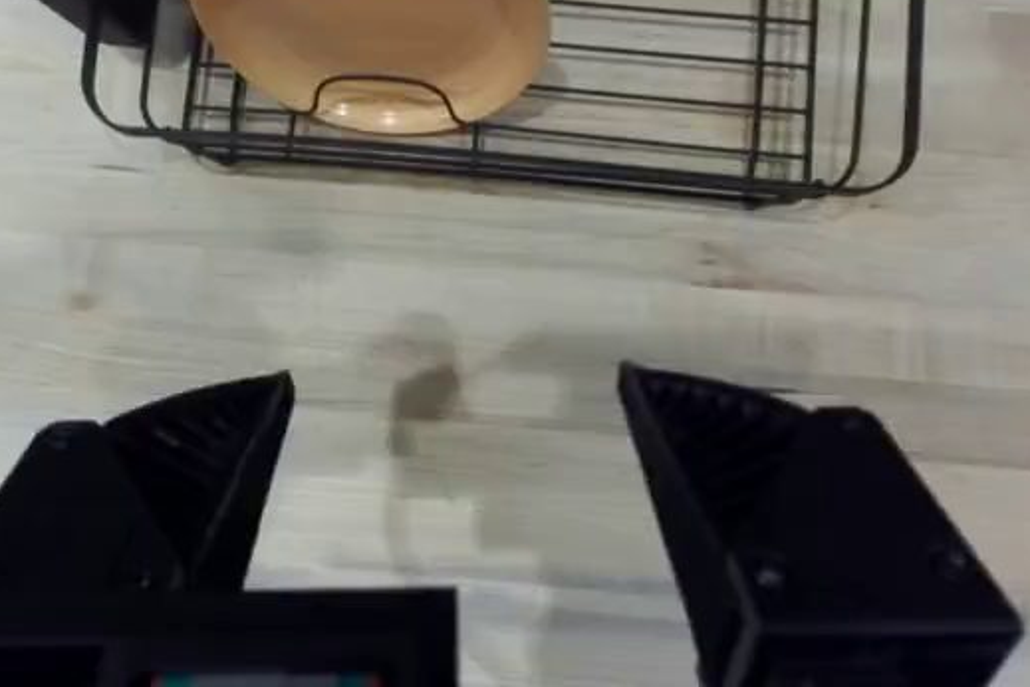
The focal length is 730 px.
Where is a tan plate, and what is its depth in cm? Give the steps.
Pixel: (328, 34)
Endpoints: (217, 52), (544, 52)
Size in pixels = 544 - 217 = 327 px
Real size ≈ 17.4 cm
Depth = focal length · real size / size in pixels = 730 · 17.4 / 327 = 38.8 cm
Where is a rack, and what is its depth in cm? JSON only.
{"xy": [671, 102], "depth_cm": 44.7}
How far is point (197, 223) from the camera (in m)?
0.45
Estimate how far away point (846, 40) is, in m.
0.45
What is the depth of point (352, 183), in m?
0.45
